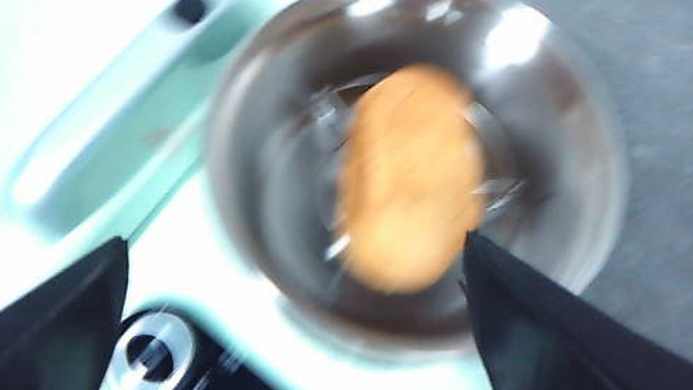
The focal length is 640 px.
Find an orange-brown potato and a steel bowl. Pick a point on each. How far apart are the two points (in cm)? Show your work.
Orange-brown potato: at (413, 168), depth: about 24.3 cm
Steel bowl: at (548, 133), depth: about 26.4 cm
Offset in the image plane: about 6.0 cm
Depth offset = 26.4 - 24.3 = 2.1 cm
Total distance = sqrt(offset in the image plane^2 + depth offset^2) = sqrt(6.0^2 + 2.1^2) = 6.4 cm
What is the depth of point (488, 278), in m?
0.104
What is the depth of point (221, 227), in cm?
23.3
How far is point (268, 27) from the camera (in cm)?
26.2
